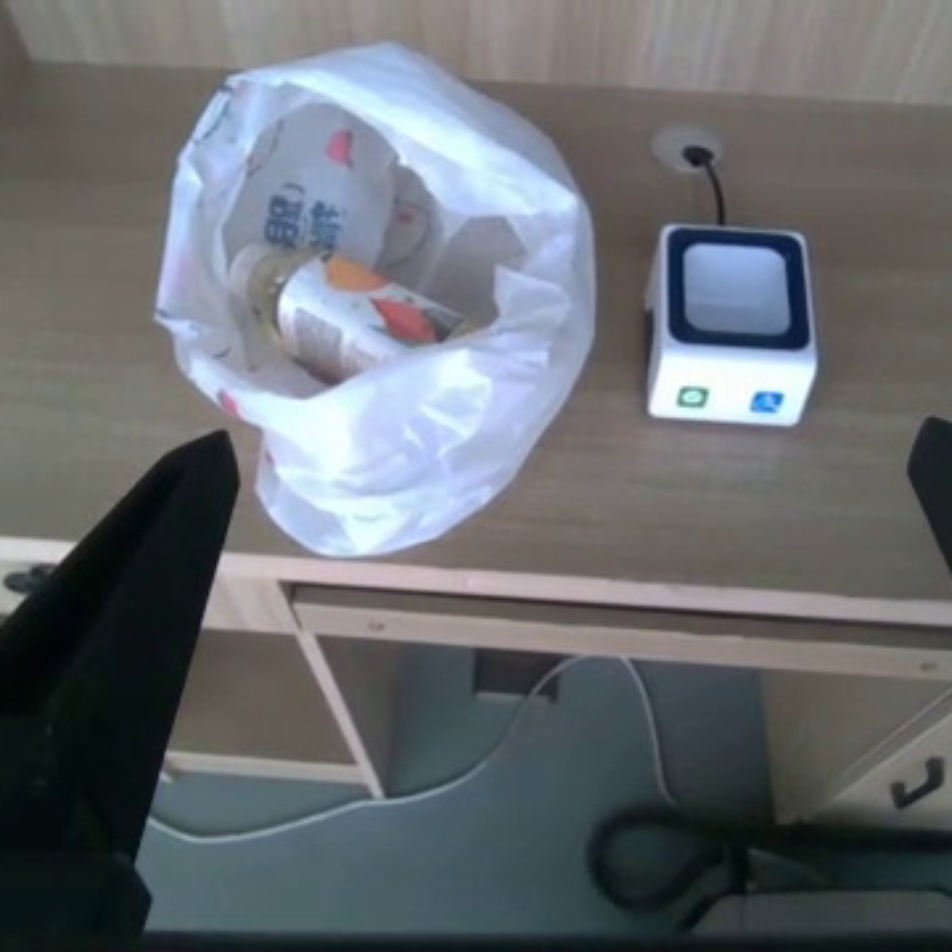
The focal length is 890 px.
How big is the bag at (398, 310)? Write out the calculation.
Physical size ≈ 28.2 cm
Edges: (255, 72), (504, 484)
Size in pixels = √((504 − 255)² + (484 − 72)²) = 481 px
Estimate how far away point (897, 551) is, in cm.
51.0
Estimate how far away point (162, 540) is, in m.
0.106
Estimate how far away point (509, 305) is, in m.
0.508
